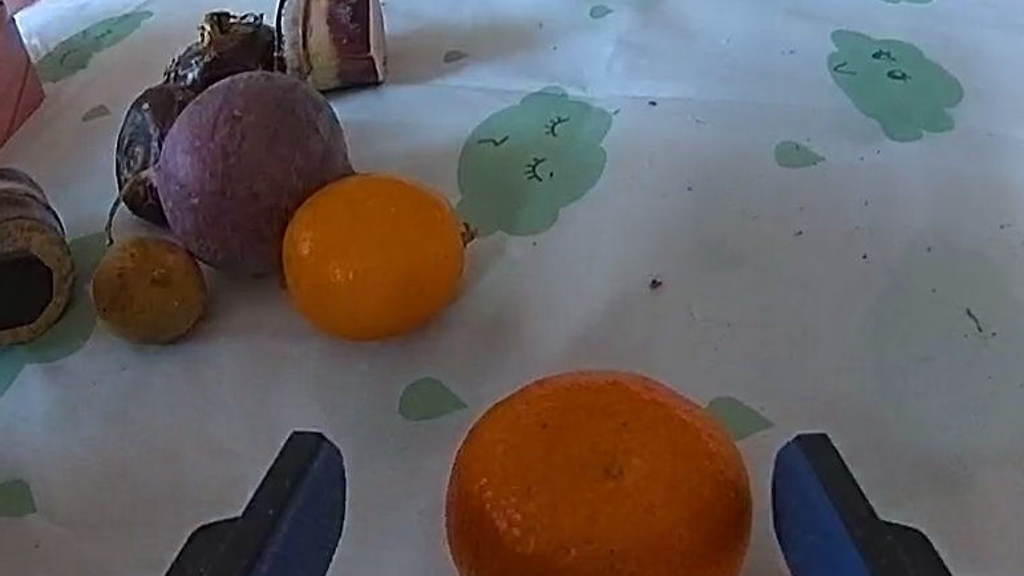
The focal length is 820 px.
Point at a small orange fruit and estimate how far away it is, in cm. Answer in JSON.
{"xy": [599, 497], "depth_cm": 11.0}
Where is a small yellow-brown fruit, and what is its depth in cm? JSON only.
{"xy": [149, 282], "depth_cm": 17.4}
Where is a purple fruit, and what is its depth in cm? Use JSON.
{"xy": [253, 144], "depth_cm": 17.4}
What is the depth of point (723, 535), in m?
0.109
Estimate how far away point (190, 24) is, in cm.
33.0
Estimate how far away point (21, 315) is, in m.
0.162
